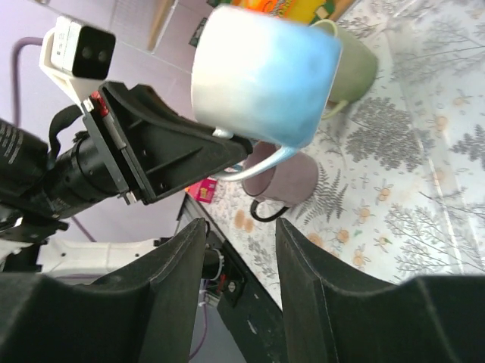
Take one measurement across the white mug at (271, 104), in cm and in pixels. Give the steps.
Actual span ≈ 8.9 cm
Edge pixels: (192, 81), (320, 118)
Apparent span = sqrt((320 - 192)^2 + (118 - 81)^2) = 133 px
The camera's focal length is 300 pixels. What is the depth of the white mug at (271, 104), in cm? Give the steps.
Distance from the camera = focal length * actual span / apparent span = 300 * 8.9 / 133 = 20.1 cm
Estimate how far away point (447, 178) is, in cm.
30.0
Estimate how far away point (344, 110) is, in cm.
43.8
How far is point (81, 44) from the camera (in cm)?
22.9
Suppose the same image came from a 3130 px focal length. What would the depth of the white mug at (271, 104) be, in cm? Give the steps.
Distance from the camera = focal length * actual span / apparent span = 3130 * 8.9 / 133 = 209.5 cm
